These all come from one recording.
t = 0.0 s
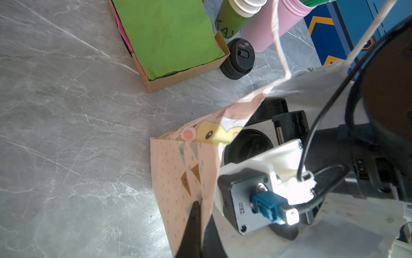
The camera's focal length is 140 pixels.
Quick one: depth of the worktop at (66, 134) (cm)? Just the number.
26.6
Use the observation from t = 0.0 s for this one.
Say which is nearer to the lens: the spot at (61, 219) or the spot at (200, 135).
spot at (200, 135)
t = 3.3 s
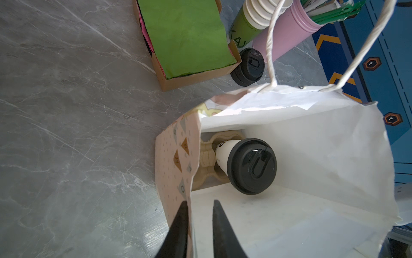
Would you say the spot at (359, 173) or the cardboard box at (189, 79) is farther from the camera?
cardboard box at (189, 79)
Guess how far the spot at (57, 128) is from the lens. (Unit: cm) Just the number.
26.6
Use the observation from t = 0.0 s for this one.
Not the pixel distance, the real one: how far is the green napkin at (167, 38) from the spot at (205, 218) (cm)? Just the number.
33.3
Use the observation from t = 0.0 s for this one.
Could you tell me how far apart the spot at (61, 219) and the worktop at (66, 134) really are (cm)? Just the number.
13.9
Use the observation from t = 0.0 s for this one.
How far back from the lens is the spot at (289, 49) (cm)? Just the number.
51.4
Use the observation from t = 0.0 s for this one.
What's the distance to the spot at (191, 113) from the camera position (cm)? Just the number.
35.2
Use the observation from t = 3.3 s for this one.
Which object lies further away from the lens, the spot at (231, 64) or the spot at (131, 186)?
spot at (231, 64)
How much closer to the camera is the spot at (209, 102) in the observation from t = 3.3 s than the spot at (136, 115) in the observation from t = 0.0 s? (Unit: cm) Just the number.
21.8
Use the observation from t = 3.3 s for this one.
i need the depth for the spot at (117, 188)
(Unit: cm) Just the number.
28.5
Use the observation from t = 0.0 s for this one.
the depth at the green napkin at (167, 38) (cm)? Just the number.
31.0
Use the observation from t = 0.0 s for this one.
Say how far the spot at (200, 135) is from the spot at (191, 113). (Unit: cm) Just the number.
27.1
